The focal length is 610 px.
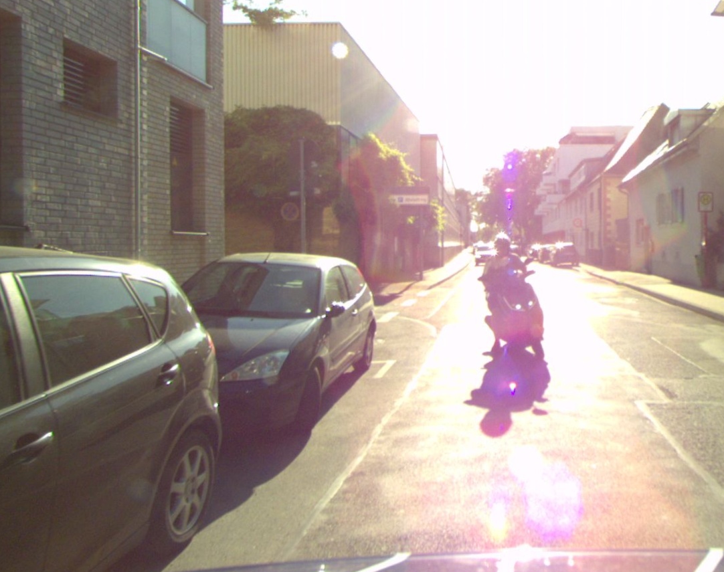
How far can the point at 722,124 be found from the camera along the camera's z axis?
17376mm

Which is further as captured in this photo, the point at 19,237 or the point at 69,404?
the point at 19,237

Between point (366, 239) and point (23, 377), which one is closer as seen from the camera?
point (23, 377)

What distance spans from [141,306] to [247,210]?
18.9 m

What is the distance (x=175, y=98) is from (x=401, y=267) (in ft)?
61.4

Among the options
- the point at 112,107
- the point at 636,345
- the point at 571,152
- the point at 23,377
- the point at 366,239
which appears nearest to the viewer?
the point at 23,377

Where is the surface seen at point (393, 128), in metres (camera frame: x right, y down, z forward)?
(1.73, -7.54, 29.24)

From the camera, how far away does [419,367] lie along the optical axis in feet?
28.3

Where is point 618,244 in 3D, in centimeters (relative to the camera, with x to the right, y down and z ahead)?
(1586, -249, 3494)

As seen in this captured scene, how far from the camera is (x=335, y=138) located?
21.2 metres

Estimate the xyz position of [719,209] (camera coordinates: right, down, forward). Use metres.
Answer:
(11.60, -2.43, 17.55)

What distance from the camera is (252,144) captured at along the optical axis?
20.6 meters

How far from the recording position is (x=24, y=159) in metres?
7.57

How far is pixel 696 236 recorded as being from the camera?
18118mm

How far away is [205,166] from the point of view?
465 inches

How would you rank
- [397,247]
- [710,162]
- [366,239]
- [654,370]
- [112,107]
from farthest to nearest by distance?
1. [397,247]
2. [366,239]
3. [710,162]
4. [112,107]
5. [654,370]

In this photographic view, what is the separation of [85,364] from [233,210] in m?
19.1

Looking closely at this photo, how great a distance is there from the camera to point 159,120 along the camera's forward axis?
10.5m

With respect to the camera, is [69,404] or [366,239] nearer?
[69,404]

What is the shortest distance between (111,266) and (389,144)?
69.0 ft

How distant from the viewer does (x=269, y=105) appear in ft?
71.4

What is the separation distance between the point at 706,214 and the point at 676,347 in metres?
9.38

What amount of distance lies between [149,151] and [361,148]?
14.9m
